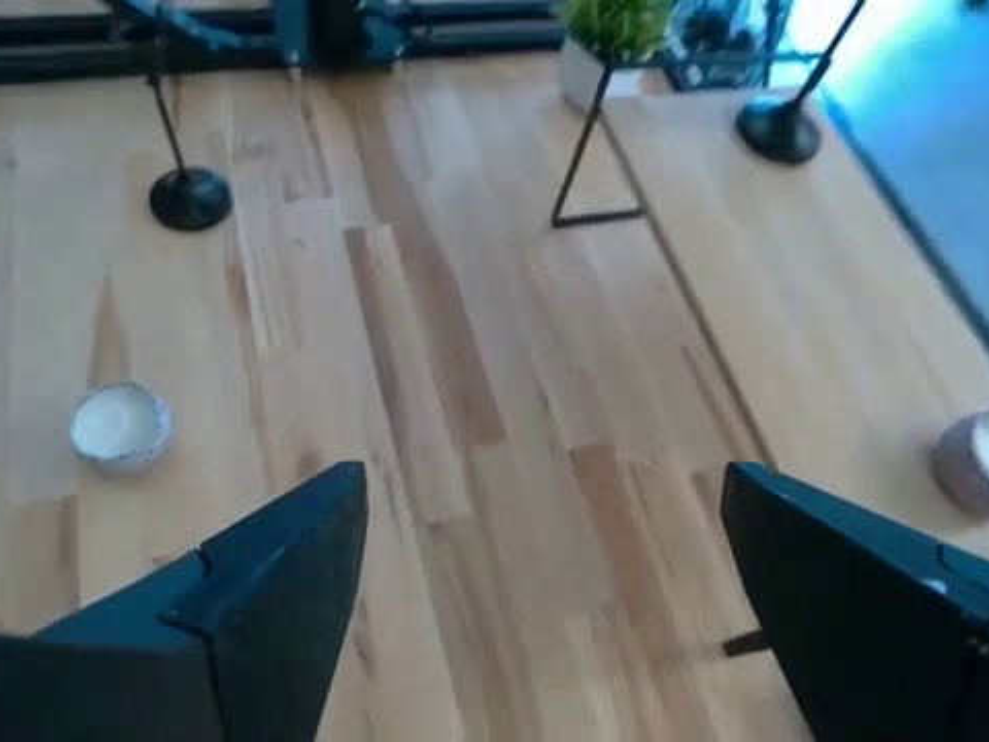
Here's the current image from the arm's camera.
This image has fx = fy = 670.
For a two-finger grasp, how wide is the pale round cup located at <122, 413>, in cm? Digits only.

6.5

